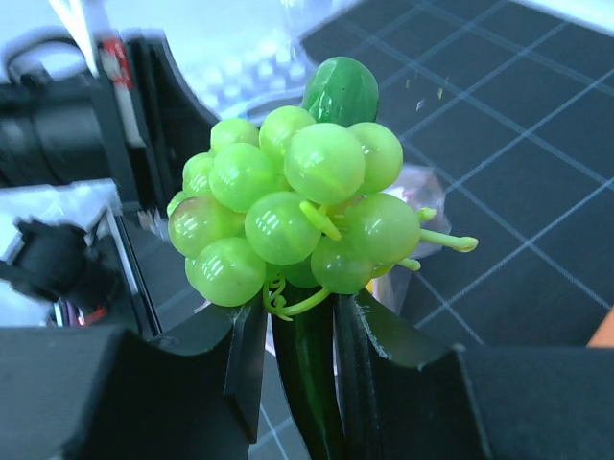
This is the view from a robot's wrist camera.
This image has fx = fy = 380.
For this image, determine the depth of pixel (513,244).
From the viewpoint of this photo, pixel (513,244) is 39.1 cm away.
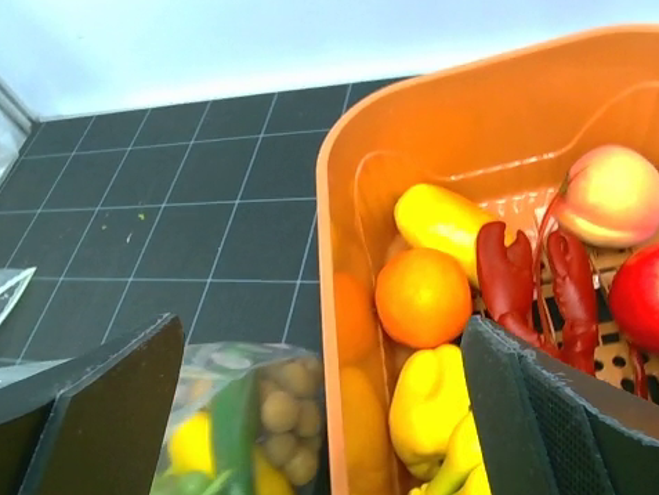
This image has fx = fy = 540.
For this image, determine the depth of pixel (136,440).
From the viewpoint of this photo, pixel (136,440) is 11.5 cm away.
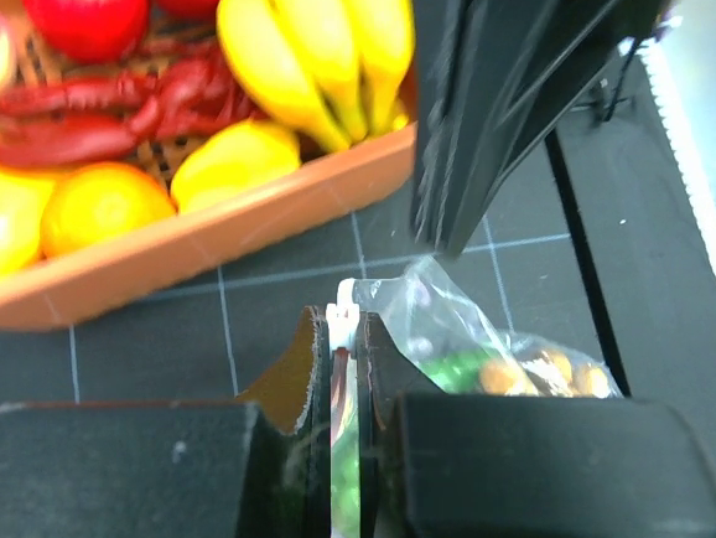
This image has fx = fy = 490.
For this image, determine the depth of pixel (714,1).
From the viewpoint of this photo, pixel (714,1) is 47.8 cm away.
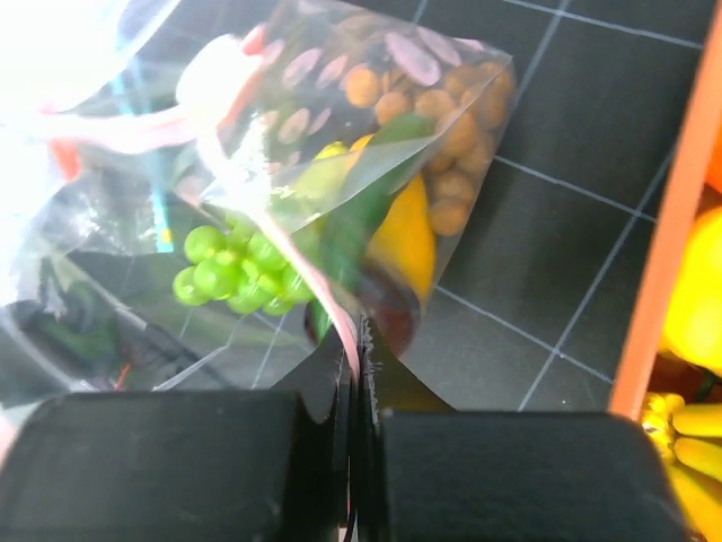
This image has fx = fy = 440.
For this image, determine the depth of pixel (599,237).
From the viewpoint of this photo, pixel (599,237) is 30.2 cm away.
